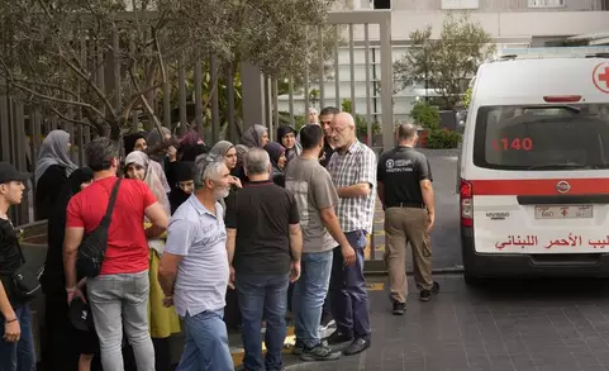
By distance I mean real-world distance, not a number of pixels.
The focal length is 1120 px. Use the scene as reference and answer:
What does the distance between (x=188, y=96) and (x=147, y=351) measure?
9.88 meters

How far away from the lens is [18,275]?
255 inches

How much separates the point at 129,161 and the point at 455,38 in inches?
1047

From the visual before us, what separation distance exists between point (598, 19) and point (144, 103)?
29.5 metres

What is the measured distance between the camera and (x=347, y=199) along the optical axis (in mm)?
9088

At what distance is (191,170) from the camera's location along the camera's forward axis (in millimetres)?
8289

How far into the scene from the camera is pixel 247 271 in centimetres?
769

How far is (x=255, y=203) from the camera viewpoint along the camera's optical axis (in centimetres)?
760

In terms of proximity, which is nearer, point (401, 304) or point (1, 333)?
point (1, 333)

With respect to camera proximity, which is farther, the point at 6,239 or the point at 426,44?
the point at 426,44

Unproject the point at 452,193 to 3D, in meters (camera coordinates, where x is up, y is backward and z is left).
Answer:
(-0.14, -20.16, -2.68)

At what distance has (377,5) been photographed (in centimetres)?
3810

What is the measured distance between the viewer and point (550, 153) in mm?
10413

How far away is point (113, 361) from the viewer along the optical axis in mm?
7131

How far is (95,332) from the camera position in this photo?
728 cm

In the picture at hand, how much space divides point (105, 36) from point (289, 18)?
6.25 ft

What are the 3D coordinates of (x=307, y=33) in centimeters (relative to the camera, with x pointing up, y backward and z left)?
(156, -1153, -3)

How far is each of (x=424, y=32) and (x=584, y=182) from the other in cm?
2513

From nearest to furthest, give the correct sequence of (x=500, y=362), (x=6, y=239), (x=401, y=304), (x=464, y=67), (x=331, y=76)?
(x=6, y=239), (x=500, y=362), (x=401, y=304), (x=331, y=76), (x=464, y=67)

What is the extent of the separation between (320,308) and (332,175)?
4.20 feet

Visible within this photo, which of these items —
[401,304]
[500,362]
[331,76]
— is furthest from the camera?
[331,76]

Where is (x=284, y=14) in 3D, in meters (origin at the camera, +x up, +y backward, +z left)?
(1.64, -10.77, 0.19)

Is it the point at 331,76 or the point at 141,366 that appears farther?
the point at 331,76
